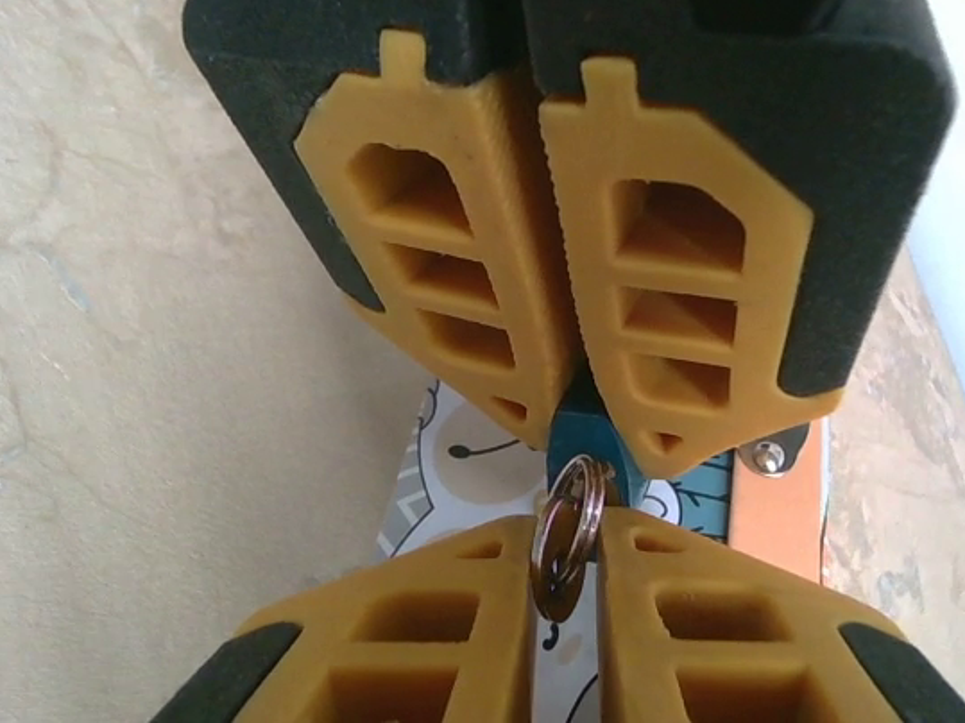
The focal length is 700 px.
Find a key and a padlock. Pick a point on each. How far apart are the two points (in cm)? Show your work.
Key: at (563, 561), depth ≈ 8.3 cm
Padlock: at (584, 442), depth ≈ 8.8 cm
Difference in the image plane ≈ 1.3 cm
Depth difference = 8.8 - 8.3 = 0.5 cm
Straight-line distance = sqrt(difference in the image plane^2 + depth difference^2) = sqrt(1.3^2 + 0.5^2) = 1.4 cm
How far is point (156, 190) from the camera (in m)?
0.190
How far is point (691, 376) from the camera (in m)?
0.077
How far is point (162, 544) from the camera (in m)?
0.166
